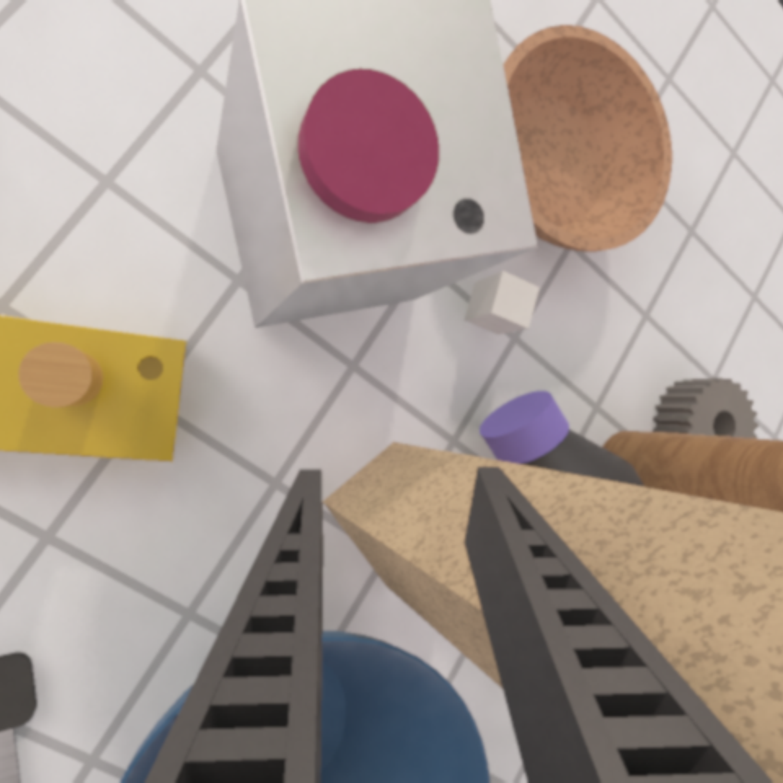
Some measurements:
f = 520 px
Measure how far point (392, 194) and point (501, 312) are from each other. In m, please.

0.098

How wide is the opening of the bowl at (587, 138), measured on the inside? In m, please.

0.081

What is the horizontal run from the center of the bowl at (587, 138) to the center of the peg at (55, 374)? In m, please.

0.211

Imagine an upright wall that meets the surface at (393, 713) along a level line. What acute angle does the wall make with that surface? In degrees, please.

29

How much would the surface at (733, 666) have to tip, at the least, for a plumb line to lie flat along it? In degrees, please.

0

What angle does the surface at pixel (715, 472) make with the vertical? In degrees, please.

0

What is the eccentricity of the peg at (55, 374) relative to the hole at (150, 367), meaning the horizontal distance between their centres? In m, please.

0.022

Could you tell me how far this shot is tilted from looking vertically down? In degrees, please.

23

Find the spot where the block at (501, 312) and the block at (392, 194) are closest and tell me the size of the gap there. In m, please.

0.024

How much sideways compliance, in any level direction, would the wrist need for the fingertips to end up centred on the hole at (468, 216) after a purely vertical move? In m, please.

0.075

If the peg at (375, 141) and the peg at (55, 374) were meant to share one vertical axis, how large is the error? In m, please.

0.090

